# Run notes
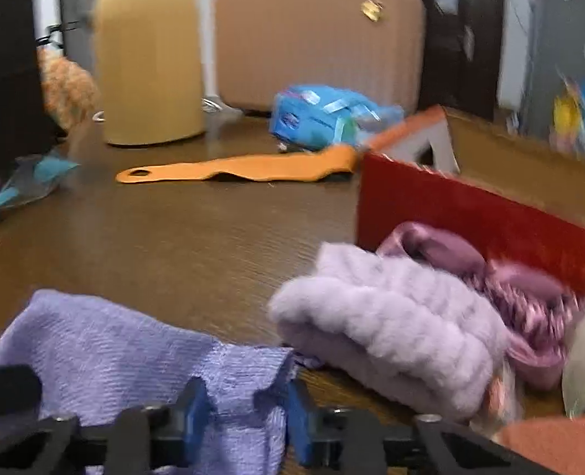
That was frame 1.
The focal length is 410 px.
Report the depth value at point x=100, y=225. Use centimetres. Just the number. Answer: 30.7
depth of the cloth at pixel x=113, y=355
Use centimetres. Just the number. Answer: 13.9
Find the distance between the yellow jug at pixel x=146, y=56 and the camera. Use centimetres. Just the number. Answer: 44.6
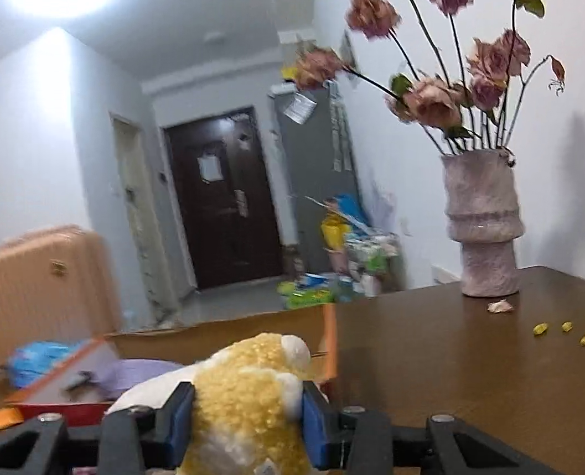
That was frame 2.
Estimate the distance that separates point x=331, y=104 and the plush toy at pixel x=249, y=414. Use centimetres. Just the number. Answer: 324.9
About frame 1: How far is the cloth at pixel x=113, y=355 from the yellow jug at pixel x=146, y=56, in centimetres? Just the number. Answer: 42.0
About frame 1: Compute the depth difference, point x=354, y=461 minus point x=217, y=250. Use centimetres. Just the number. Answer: -20.5
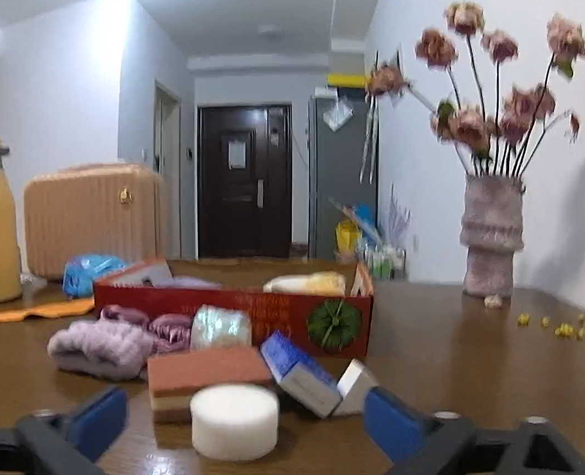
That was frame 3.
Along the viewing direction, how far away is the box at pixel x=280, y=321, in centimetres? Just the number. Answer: 43.7
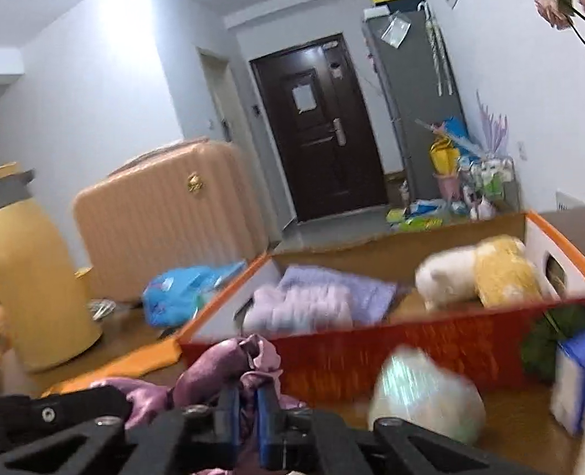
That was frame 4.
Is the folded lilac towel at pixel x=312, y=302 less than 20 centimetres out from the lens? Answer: No.
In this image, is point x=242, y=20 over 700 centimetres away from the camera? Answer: No.
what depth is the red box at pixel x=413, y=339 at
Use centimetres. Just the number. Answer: 25.5
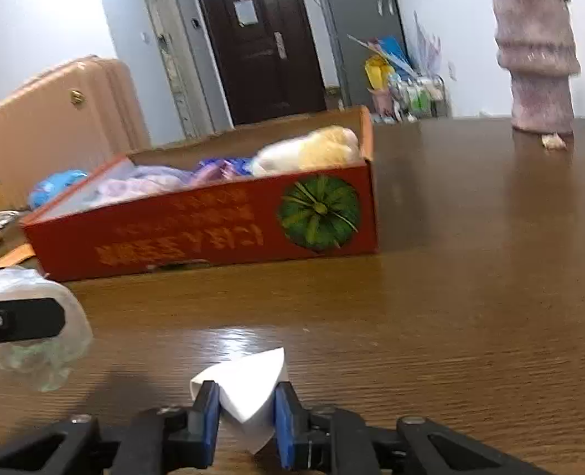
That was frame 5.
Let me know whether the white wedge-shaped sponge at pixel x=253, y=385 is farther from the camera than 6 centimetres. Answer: Yes.
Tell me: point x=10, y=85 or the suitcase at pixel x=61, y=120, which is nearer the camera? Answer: suitcase at pixel x=61, y=120
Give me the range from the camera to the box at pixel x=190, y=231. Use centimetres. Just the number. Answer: 31.4
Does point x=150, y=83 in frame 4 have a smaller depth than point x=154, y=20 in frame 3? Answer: Yes.
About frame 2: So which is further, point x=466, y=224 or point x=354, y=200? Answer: point x=354, y=200
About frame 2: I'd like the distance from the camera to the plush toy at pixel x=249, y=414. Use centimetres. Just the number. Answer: 11.5
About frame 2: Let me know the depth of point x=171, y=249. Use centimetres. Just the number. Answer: 455.1
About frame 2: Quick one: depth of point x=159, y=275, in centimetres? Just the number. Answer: 401.8
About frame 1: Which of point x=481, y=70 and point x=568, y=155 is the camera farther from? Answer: point x=481, y=70
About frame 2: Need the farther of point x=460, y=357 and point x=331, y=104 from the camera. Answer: point x=331, y=104
